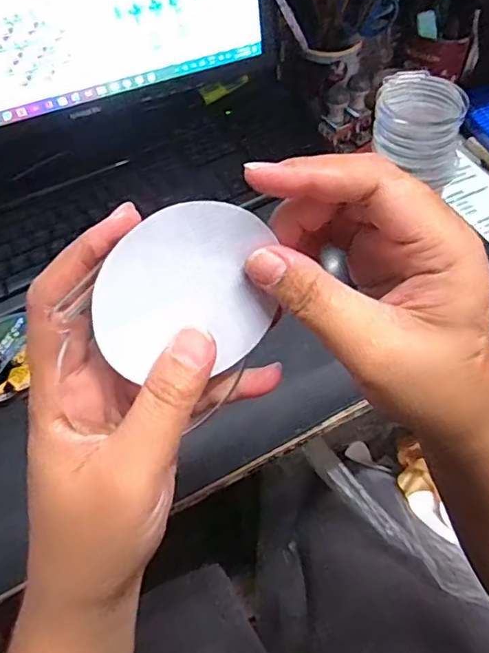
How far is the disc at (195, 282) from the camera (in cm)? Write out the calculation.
Opposite edges: (90, 307), (276, 307)
Real size: about 6.7 cm
Apparent size = 276 - 90 = 186 px
Focal length: about 540 px
Distance from the camera = focal length * real size / apparent size = 540 * 6.7 / 186 = 19.5 cm
